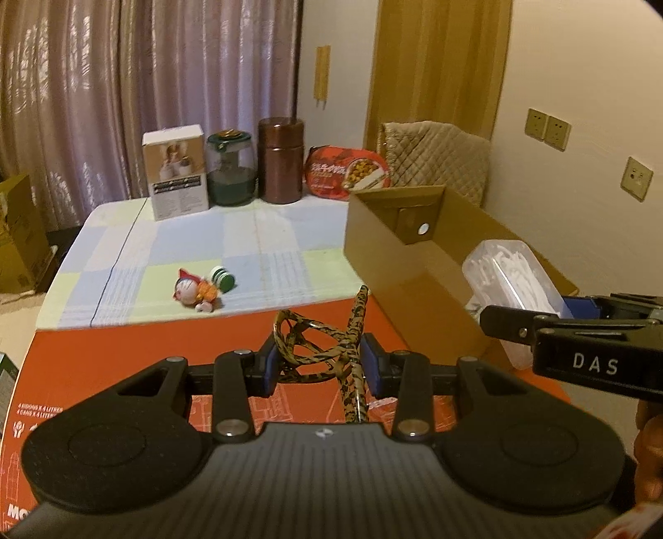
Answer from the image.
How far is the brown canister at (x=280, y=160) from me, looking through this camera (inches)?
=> 26.2 in.
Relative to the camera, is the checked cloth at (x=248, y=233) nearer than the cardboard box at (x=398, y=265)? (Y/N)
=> N.
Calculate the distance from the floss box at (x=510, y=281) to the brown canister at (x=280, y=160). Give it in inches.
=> 23.3 in.
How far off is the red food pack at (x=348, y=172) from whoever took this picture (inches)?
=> 28.6 in.
